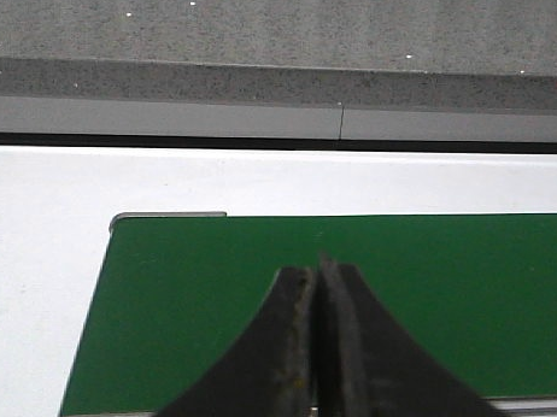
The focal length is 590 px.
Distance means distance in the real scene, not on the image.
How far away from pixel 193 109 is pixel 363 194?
0.188 meters

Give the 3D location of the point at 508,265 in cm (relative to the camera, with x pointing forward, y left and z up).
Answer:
(39.0, -15.3, -3.8)

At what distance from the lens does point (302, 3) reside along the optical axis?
682 mm

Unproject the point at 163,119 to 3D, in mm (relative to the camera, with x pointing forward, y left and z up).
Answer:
(598, 115, 89)

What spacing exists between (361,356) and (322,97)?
510 mm

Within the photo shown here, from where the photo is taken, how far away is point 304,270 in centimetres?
11.7

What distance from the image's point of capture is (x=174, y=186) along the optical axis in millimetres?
563

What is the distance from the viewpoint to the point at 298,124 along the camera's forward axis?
1.973 feet

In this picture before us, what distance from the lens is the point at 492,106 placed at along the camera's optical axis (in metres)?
0.580

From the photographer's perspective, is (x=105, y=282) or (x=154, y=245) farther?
(x=154, y=245)

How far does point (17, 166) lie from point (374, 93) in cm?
34.9

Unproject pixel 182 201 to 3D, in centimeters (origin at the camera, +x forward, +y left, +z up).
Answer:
(54.4, 8.7, 0.6)

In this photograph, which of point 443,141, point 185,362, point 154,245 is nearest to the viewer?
point 185,362

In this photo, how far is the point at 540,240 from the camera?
41.0cm

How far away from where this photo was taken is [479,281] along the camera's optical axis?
379 mm

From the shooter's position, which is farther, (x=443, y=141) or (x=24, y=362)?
(x=443, y=141)

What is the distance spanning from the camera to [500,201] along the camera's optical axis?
554 millimetres

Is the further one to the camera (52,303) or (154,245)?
(52,303)

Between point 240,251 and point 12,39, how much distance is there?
345 mm

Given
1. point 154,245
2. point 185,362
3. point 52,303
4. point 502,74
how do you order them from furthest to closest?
point 502,74 > point 52,303 > point 154,245 > point 185,362

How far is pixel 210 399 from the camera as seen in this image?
71mm

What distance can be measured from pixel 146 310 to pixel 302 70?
28.9 cm

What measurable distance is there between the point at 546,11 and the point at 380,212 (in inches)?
14.46
